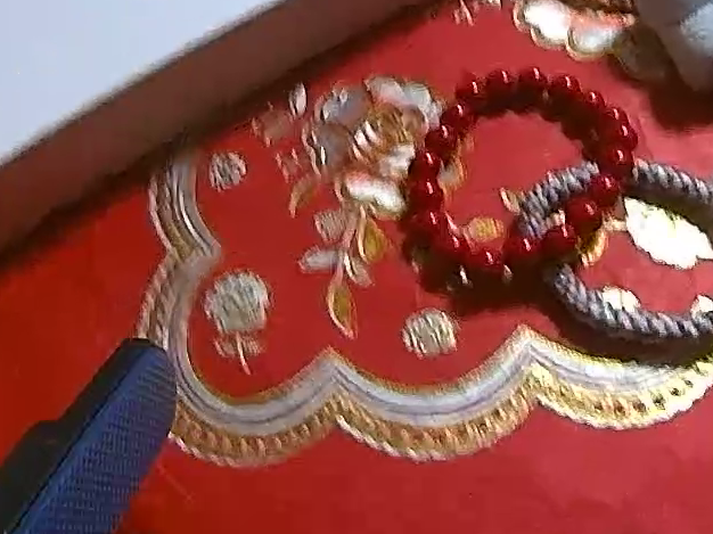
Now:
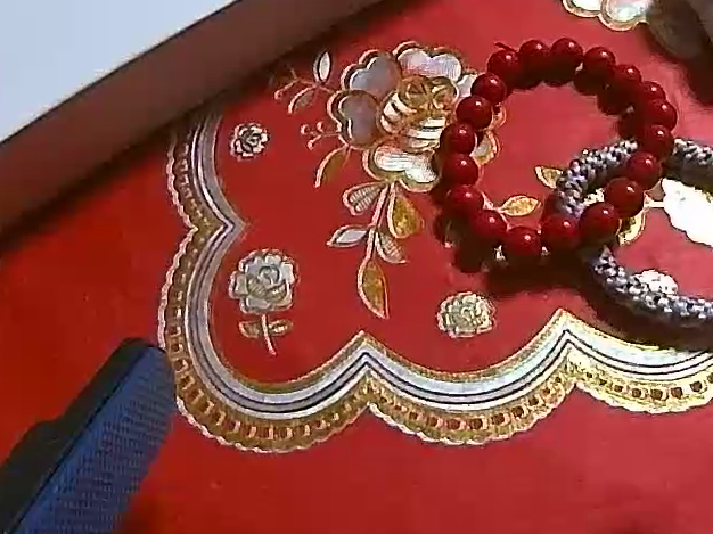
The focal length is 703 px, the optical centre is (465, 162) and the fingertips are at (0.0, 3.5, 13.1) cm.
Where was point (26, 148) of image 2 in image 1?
[15, 175]
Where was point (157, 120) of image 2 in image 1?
[140, 149]
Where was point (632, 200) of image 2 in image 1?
[593, 220]
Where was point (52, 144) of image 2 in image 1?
[40, 171]
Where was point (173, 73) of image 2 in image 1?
[154, 106]
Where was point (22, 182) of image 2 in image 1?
[12, 207]
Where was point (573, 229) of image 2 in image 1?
[535, 249]
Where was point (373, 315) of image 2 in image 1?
[342, 334]
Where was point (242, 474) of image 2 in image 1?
[217, 485]
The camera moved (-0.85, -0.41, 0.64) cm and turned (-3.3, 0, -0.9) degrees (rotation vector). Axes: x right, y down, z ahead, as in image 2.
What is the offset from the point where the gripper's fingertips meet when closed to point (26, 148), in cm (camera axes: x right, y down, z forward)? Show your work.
Match in image 1: (15, 175)
Lens distortion: too large to triangulate
Depth ≈ 15.3 cm
Right of the camera ≈ -11.1 cm
Down from the camera ≈ -0.4 cm
Offset = (right, down, depth) − fingertips = (-11.1, -0.4, 15.3) − (0.0, 3.5, 13.1) = (-11.1, -3.9, 2.2) cm
Between the fingers? no
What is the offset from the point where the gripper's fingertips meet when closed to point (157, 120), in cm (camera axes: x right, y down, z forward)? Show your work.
Match in image 1: (140, 149)
Lens distortion: too large to triangulate
Depth ≈ 18.3 cm
Right of the camera ≈ -8.6 cm
Down from the camera ≈ -1.2 cm
Offset = (right, down, depth) − fingertips = (-8.6, -1.2, 18.3) − (0.0, 3.5, 13.1) = (-8.6, -4.7, 5.2) cm
Between the fingers? no
